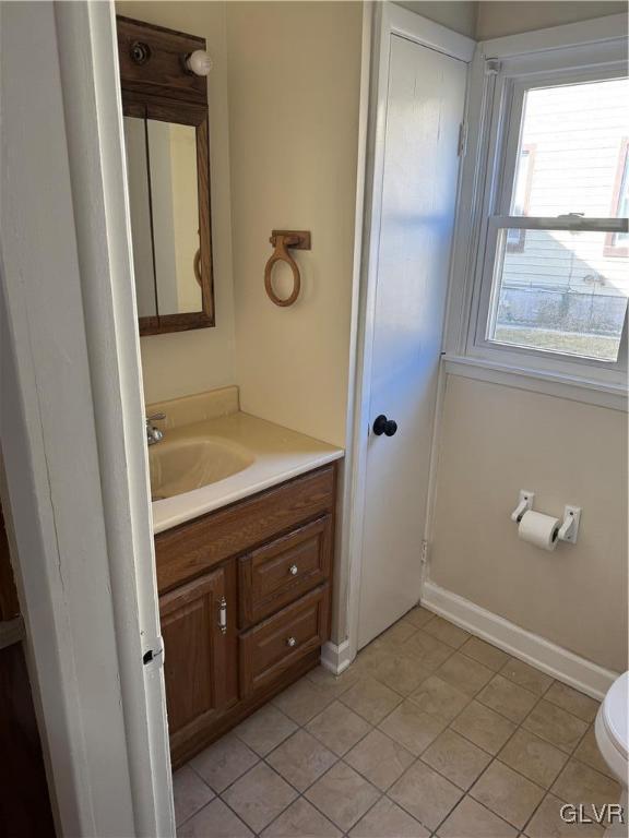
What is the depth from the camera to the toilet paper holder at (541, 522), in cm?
192.5
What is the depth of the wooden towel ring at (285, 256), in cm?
174.8
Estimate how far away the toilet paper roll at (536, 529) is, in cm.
195.1
